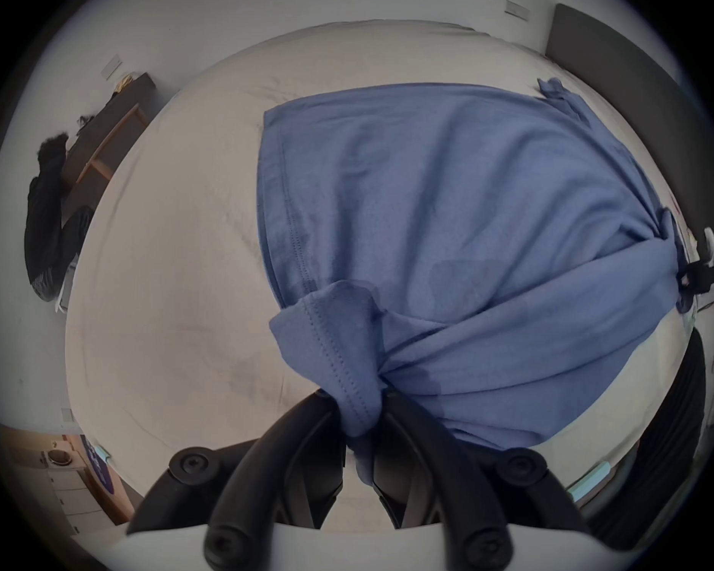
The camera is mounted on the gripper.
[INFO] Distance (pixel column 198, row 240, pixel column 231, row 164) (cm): 8.3
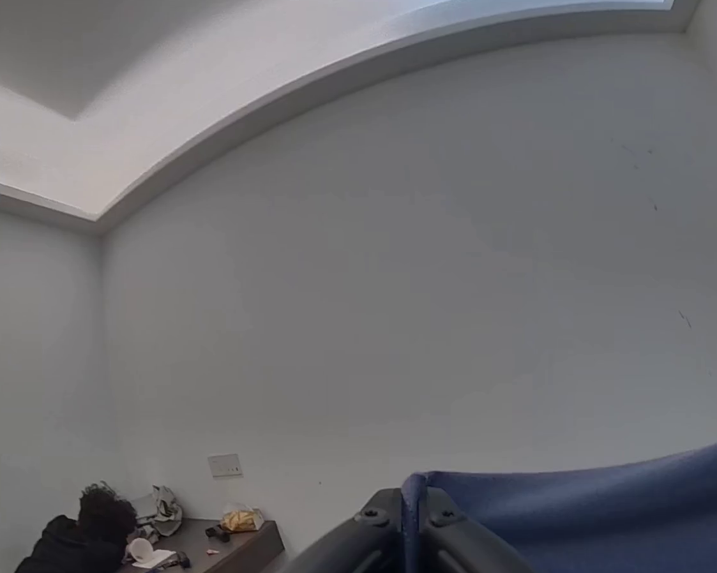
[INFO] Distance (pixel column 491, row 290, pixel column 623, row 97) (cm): 95.8
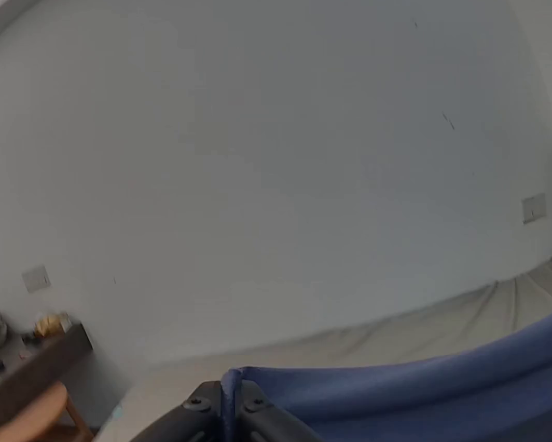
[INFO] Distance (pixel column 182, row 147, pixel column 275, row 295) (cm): 60.1
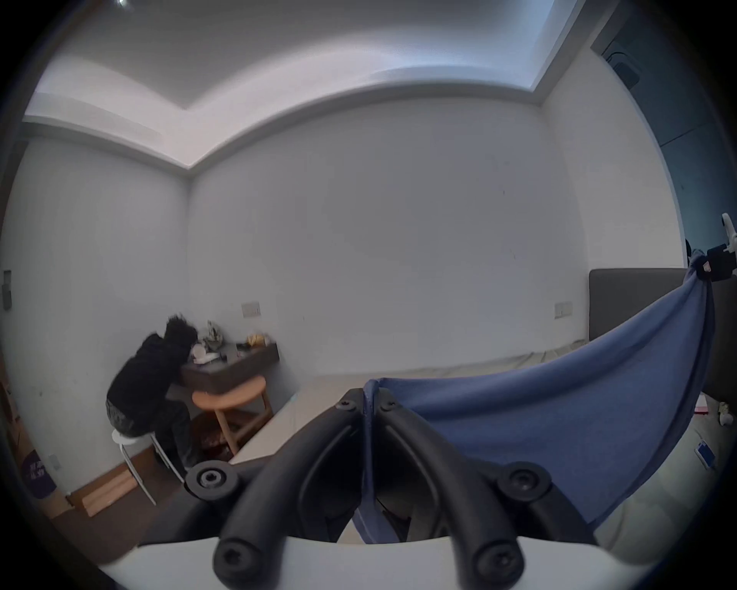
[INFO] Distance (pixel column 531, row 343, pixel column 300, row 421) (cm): 143.5
